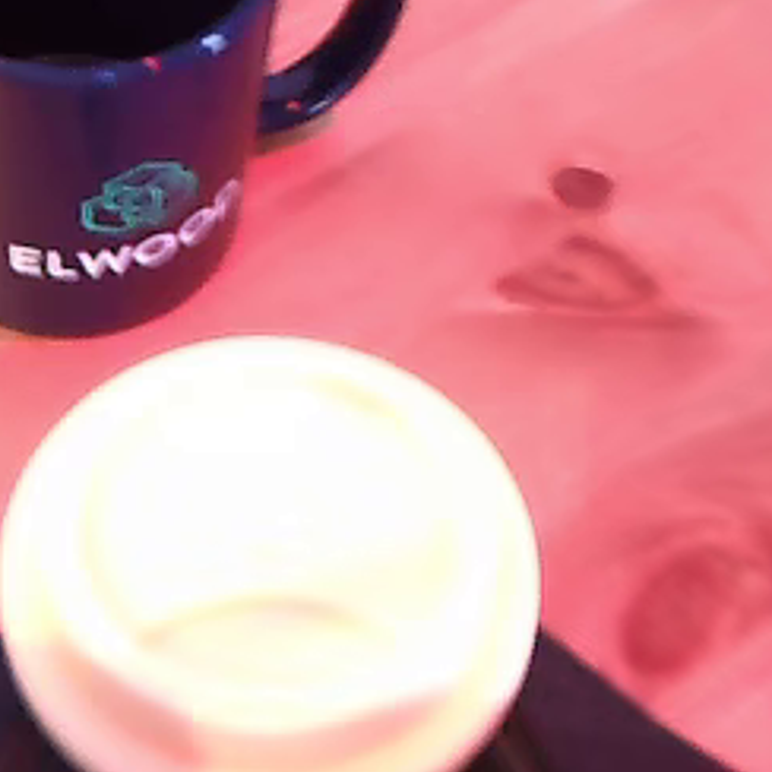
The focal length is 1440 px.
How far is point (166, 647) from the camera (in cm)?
9.0
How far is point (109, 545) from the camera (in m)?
0.094
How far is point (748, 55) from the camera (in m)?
0.380
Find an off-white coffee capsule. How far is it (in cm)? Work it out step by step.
Position in the image: (270, 567)
Edge pixels: (82, 401), (451, 770)
Size in pixels = √((451 − 82)² + (770 − 401)²) = 522 px
Physical size ≈ 3.4 cm
Distance from the camera = focal length × physical size / size in pixels = 1440 × 3.4 / 522 = 9.4 cm
